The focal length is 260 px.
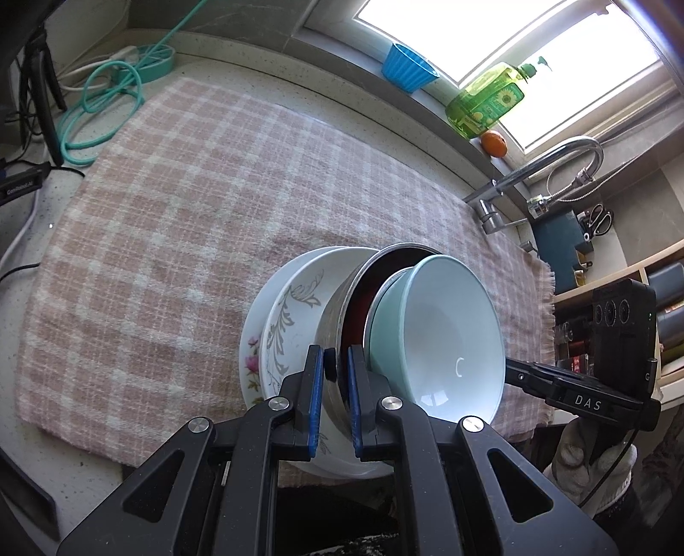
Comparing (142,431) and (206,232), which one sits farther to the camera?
(206,232)

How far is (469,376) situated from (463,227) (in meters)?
0.328

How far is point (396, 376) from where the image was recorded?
3.90 inches

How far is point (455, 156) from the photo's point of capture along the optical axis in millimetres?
497

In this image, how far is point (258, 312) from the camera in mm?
178

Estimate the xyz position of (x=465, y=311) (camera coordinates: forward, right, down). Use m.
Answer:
(0.163, 0.087, 0.018)

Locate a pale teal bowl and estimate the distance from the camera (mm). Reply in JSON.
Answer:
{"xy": [445, 338], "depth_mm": 157}

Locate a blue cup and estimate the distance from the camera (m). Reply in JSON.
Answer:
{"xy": [408, 66], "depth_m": 0.337}

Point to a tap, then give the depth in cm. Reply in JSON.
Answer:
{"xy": [536, 166], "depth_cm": 32.2}

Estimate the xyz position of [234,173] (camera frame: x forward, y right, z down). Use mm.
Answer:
(230, -101, -109)

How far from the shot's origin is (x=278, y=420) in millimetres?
72

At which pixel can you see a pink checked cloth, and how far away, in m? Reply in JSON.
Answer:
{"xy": [193, 205], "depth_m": 0.201}

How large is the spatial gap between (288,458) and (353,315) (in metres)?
0.075

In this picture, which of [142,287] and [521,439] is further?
[521,439]

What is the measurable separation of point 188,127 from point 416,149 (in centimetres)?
44.2

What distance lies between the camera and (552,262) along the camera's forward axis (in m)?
0.564

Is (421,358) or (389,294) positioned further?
(421,358)

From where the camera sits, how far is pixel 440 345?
0.154 meters

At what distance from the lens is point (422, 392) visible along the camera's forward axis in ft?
0.445

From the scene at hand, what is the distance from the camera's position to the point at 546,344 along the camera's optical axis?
495mm

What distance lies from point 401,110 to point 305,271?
441 mm

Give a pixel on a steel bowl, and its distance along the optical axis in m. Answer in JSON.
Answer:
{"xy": [338, 317], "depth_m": 0.121}

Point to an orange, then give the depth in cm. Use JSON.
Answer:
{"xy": [495, 143], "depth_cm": 47.5}
